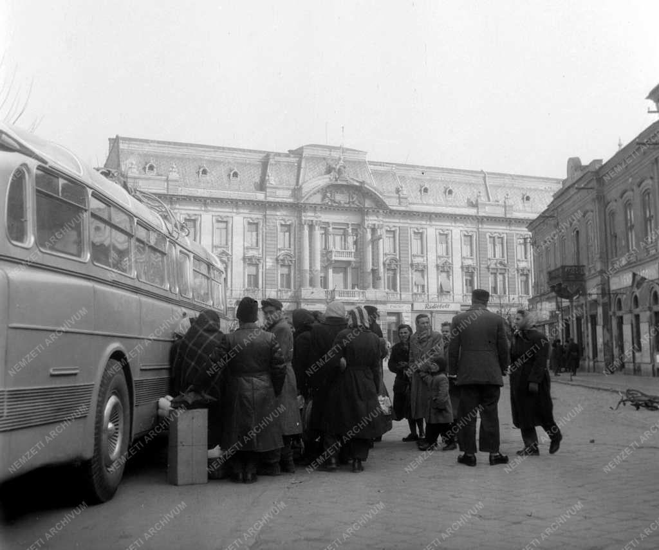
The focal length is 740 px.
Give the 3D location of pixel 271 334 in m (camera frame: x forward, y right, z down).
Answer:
(7.62, -0.59, 0.62)

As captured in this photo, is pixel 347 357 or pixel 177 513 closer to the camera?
pixel 177 513

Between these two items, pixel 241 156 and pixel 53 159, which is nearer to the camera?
pixel 53 159

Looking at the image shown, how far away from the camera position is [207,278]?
13453mm

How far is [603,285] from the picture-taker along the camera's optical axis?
33.4 m

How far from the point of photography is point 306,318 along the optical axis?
9.20 metres

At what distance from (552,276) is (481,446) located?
31.1 meters

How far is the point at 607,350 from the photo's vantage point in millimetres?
33031

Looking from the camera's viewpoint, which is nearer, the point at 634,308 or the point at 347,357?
the point at 347,357

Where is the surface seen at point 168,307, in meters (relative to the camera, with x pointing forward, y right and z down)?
(9.05, -1.97, 0.39)

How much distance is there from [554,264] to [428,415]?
1368 inches

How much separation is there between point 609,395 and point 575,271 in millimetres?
18032

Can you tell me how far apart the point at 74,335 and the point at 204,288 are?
737cm

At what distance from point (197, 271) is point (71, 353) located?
6696mm

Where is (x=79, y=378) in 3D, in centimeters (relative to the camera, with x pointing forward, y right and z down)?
(568, -192, 80)

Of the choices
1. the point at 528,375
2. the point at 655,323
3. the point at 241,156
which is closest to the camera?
the point at 528,375

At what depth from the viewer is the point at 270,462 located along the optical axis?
7.71 meters

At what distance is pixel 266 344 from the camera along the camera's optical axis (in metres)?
7.59

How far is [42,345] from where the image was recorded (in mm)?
5105

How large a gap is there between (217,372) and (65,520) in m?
2.34

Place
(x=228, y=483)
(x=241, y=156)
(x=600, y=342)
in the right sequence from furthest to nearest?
(x=241, y=156) > (x=600, y=342) > (x=228, y=483)

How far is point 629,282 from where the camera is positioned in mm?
30203

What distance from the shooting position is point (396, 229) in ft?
220
